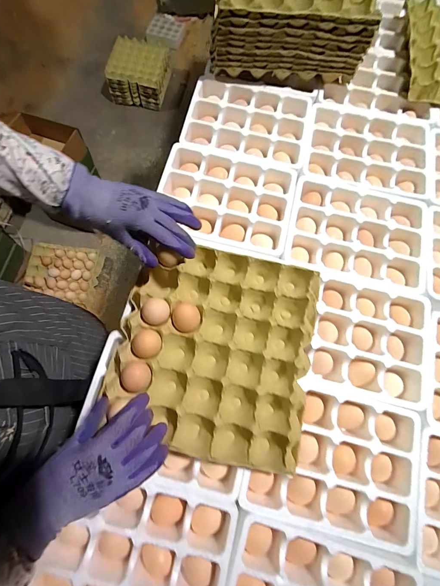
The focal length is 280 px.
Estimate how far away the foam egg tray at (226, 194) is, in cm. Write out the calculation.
Endpoints: (157, 187), (289, 221)
Physical size ≈ 25.7 cm
Size in pixels = √((289 - 157)² + (221 - 187)²) = 136 px
Depth = focal length · physical size / size in pixels = 280 · 25.7 / 136 = 52.9 cm
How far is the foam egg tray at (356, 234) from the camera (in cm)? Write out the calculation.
Endpoints: (291, 220), (422, 247)
Physical size ≈ 24.8 cm
Size in pixels = √((422 - 291)² + (247 - 220)²) = 134 px
Depth = focal length · physical size / size in pixels = 280 · 24.8 / 134 = 51.8 cm
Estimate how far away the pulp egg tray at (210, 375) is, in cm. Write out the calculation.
Endpoints: (229, 253), (193, 459)
Physical size ≈ 31.1 cm
Size in pixels = √((229 - 193)² + (459 - 253)²) = 209 px
Depth = focal length · physical size / size in pixels = 280 · 31.1 / 209 = 41.7 cm
